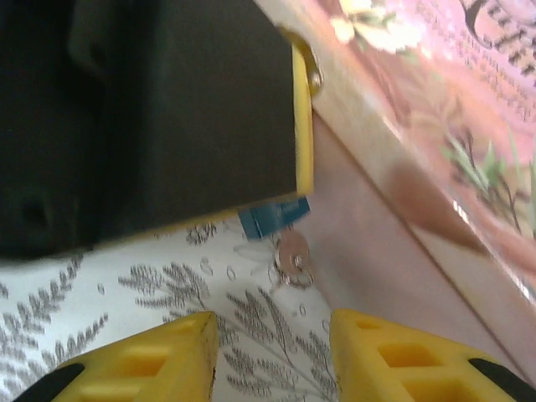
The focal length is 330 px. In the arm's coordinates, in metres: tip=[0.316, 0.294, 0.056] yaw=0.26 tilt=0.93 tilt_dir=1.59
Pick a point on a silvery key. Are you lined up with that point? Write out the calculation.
Silvery key: pixel (293, 255)
Going straight down, the gripper lands at: (242, 335)
Gap right in the picture ≈ 0.007 m
Gap up in the picture ≈ 0.021 m
Picture right, in the arm's axes = (cos(yaw), sin(yaw)) = (cos(0.26), sin(0.26)) = (0.966, 0.257)
Picture up, in the arm's axes = (-sin(yaw), cos(yaw)) = (-0.257, 0.966)
Move = gap right · picture right + gap up · picture up = 0.007 · (0.966, 0.257) + 0.021 · (-0.257, 0.966) = (0.001, 0.022) m
Target = tip + move = (0.316, 0.294) + (0.001, 0.022) = (0.317, 0.316) m
Length of the move = √(0.001² + 0.022²) = 0.022 m
Lined up (within 0.02 m)? 0.022 ≥ 0.02, so no
